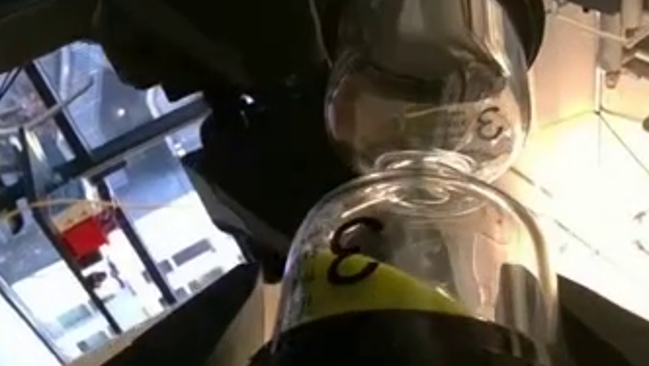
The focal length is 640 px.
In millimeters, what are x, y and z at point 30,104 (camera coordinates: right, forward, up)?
(-1421, 3061, 379)

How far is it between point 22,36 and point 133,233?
9.578 ft

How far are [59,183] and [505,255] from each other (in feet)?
9.858

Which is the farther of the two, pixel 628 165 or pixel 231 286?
pixel 628 165

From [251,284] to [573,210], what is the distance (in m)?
3.382

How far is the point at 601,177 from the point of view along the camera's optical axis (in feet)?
9.629

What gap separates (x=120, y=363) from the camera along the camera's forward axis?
70 mm

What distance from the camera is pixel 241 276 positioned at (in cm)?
9.8

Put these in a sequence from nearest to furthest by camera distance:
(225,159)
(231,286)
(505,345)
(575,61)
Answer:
(505,345), (231,286), (225,159), (575,61)

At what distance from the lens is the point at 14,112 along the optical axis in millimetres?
3029

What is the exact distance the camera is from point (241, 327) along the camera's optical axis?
83 mm

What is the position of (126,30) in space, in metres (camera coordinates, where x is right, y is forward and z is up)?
(-0.053, 0.168, 0.040)

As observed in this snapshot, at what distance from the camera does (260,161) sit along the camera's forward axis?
149 mm

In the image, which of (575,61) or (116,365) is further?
(575,61)

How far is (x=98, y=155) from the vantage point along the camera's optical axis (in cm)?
312.5

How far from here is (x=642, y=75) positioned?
7.784 ft

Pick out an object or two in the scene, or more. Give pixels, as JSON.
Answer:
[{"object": "hourglass", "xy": [421, 216]}]

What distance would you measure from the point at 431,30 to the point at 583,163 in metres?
3.095
